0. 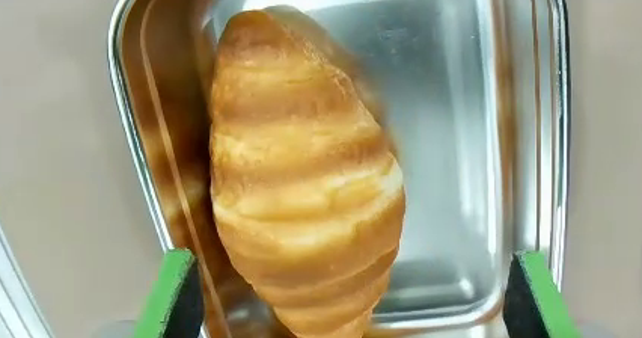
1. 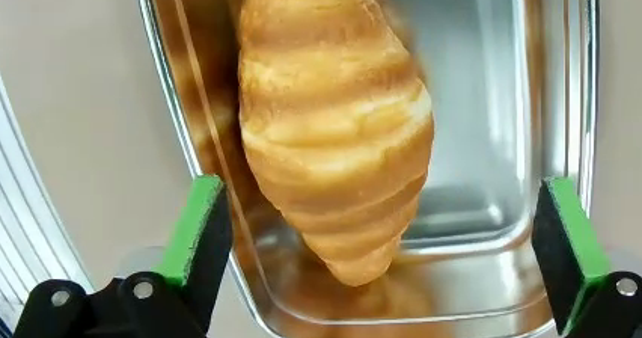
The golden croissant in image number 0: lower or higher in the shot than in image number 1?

Lower

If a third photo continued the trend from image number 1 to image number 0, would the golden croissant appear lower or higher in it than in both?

Lower

